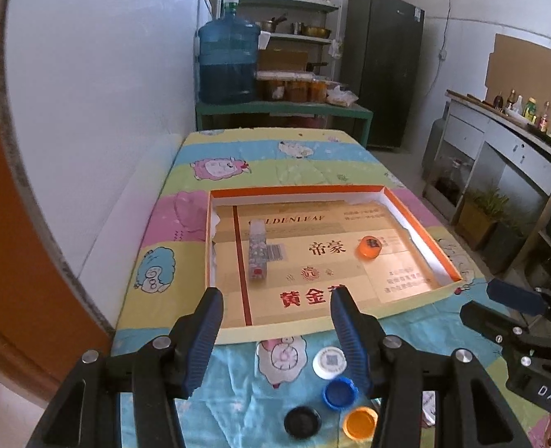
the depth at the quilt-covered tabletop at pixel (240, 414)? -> Approximately 0.165 meters.
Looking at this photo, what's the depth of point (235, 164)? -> Approximately 0.520 meters.
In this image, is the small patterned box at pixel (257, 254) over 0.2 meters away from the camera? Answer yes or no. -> Yes.
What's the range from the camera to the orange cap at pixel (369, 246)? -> Approximately 0.315 meters.
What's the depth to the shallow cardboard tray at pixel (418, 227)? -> Approximately 0.339 meters.
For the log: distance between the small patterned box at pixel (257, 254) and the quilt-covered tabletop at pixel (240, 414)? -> Approximately 0.170 meters.
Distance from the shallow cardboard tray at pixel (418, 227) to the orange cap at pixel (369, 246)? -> Approximately 0.098 meters.
